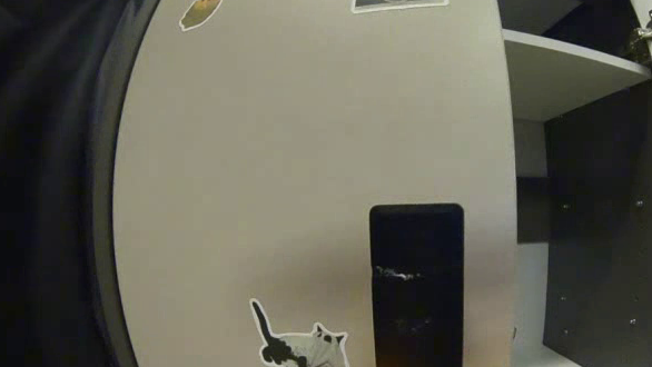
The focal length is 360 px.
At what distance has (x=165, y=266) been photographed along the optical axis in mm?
200

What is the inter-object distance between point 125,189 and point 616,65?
1.477 feet

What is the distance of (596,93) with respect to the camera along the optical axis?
1.102 feet

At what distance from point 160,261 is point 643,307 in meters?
0.460

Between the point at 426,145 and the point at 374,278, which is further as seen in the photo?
the point at 426,145

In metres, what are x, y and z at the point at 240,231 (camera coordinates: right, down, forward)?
(-0.045, 0.027, 0.181)

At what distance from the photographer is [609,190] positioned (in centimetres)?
33.6

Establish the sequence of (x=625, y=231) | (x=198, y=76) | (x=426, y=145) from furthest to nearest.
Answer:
(x=625, y=231) > (x=198, y=76) > (x=426, y=145)

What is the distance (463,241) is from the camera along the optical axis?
0.100 meters

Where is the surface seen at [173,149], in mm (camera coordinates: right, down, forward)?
(-95, -25, 205)

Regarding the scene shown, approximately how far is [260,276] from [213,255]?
3.4 cm

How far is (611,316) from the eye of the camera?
1.010 feet

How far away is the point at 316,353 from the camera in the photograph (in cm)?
15.7

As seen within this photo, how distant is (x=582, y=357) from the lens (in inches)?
13.84

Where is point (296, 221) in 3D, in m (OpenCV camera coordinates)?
(-0.014, 0.020, 0.169)

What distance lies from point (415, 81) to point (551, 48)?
21.7 cm

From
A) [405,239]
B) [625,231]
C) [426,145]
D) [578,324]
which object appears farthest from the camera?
[578,324]

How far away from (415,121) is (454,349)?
0.108 m

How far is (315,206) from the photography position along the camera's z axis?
165 mm

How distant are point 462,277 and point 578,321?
46.4 cm

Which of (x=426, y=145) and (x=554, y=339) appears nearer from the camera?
(x=426, y=145)

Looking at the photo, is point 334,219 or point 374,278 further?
point 334,219

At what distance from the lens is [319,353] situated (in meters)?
0.156
